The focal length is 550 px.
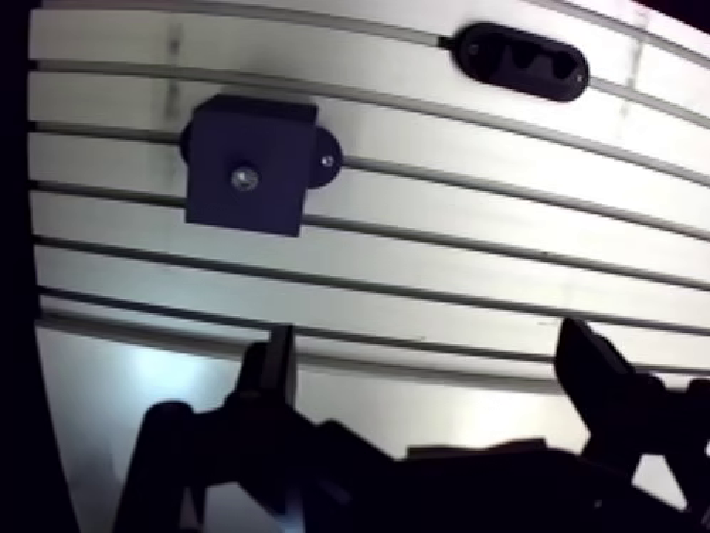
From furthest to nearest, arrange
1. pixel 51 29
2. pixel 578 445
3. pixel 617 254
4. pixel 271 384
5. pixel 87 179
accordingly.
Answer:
pixel 578 445, pixel 617 254, pixel 87 179, pixel 51 29, pixel 271 384

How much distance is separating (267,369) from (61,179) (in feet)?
1.13

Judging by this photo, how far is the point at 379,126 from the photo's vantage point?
0.39 m

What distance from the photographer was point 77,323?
44.3cm

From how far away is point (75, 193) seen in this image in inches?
15.71

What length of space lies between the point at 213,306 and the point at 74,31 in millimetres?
251

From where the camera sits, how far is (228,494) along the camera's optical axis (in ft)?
1.75

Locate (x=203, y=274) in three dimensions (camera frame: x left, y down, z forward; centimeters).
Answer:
(12.3, 0.6, 43.0)

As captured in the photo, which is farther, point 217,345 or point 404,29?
point 217,345

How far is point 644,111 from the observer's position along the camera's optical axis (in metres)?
0.38

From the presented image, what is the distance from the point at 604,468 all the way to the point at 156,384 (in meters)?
0.45

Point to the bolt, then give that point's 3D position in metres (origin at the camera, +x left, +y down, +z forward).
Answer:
[247, 177], at (0.065, -0.054, 0.322)

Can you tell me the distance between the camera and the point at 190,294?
438mm

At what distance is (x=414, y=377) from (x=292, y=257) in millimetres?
156

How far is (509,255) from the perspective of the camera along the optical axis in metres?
0.44

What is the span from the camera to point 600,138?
1.288 feet

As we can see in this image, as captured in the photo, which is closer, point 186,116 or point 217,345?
point 186,116

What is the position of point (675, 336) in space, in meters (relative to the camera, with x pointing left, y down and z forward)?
(-0.327, 0.070, 0.482)
